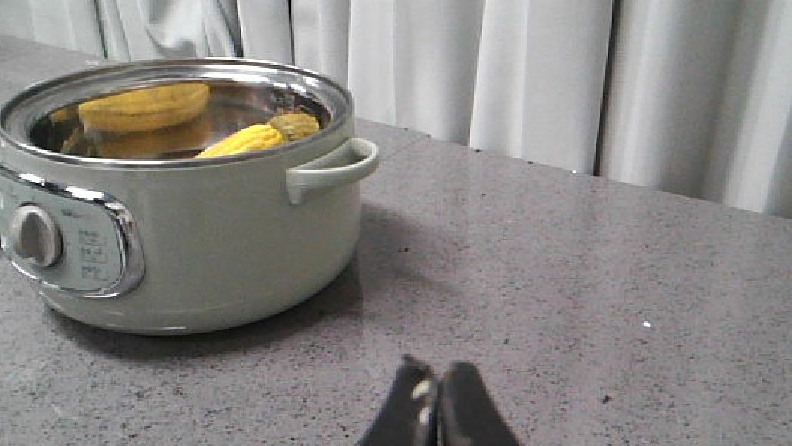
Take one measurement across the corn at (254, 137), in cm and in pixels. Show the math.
True size ~ 6.0 cm
Edge pixels: (210, 146), (281, 132)
Apparent size = sqrt((281 - 210)**2 + (146 - 132)**2) = 72 px
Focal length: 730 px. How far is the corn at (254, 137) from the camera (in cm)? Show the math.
Distance from the camera = focal length * true size / apparent size = 730 * 6.0 / 72 = 60.8 cm
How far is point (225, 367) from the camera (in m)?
0.473
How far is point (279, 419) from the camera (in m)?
0.432
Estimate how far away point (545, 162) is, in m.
0.810
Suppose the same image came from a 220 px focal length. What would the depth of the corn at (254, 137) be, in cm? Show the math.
Distance from the camera = focal length * true size / apparent size = 220 * 6.0 / 72 = 18.3 cm
